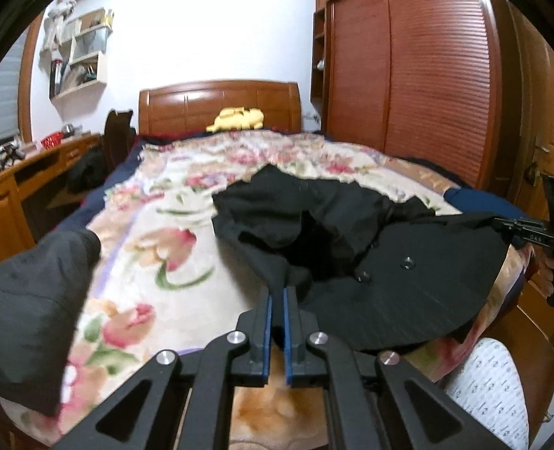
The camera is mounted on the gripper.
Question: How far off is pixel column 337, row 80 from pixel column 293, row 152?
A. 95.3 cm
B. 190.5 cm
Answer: A.

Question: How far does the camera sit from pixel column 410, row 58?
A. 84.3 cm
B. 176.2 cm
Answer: A.

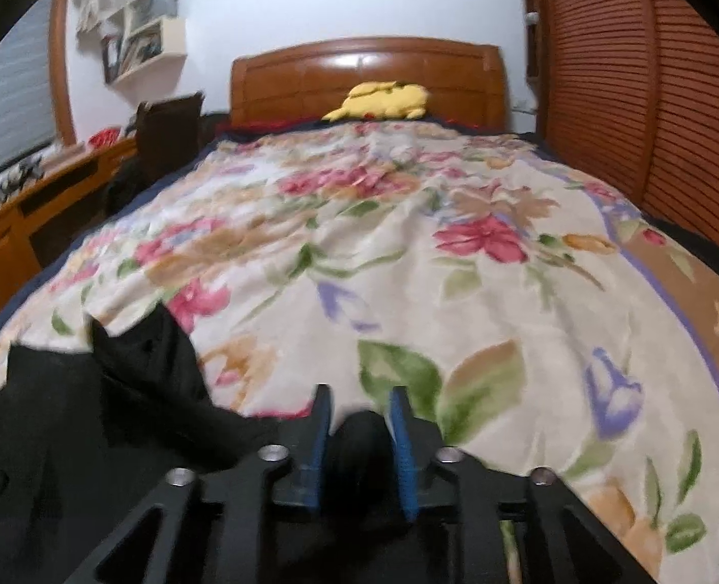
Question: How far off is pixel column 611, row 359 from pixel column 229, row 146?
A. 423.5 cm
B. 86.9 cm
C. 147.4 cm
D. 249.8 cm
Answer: C.

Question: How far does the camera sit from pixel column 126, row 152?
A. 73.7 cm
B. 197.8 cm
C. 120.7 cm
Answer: C.

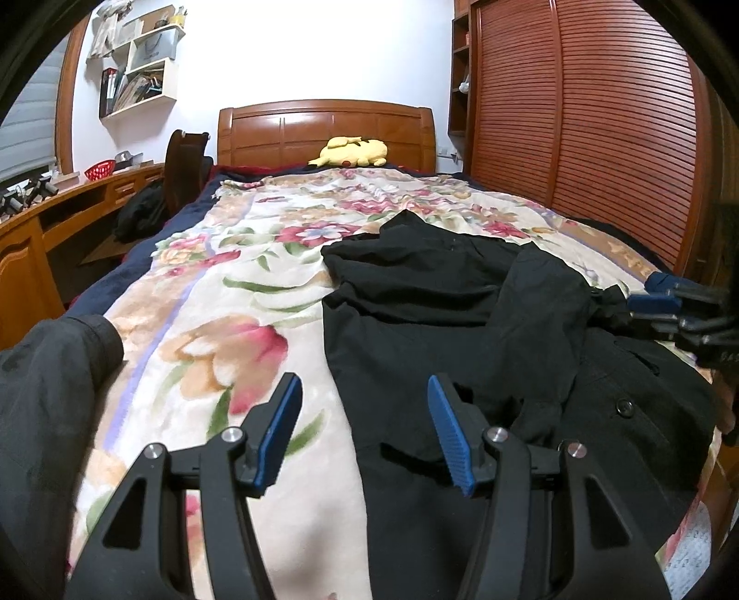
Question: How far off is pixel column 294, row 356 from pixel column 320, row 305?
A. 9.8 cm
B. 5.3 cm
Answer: A.

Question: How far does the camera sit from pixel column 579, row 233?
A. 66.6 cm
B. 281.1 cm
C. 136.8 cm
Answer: A.

